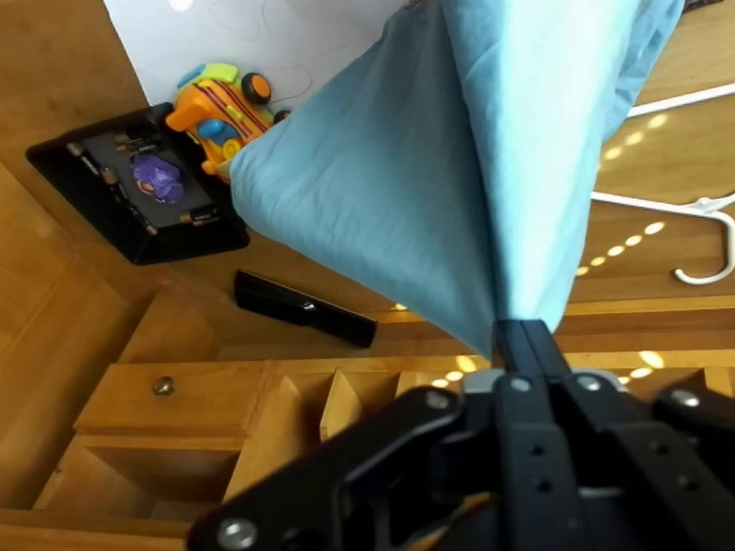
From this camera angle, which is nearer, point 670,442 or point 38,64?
point 670,442

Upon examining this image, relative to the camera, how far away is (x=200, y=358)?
83.8 cm

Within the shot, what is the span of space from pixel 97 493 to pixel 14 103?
41.9 cm

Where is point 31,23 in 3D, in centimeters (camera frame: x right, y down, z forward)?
(-30.1, -22.8, 56.9)

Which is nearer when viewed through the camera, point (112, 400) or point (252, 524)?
point (252, 524)

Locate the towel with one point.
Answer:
(414, 175)

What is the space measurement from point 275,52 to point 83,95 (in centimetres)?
22.1

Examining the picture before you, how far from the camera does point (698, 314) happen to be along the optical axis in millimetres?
651

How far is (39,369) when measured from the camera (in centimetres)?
73.7

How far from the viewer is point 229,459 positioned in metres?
0.60

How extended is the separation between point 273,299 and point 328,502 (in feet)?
2.27

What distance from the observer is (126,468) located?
0.68 metres

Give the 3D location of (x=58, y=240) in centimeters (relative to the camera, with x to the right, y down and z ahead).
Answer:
(-38.5, -4.3, 78.3)

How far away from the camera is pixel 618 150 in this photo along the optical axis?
0.54 m

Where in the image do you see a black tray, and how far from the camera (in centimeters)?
(146,184), 64.9 centimeters

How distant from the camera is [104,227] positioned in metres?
0.70

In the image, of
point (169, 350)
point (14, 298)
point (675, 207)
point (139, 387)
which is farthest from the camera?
point (169, 350)

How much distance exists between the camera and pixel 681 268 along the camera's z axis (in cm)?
62.9

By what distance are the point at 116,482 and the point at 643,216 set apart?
2.105 ft
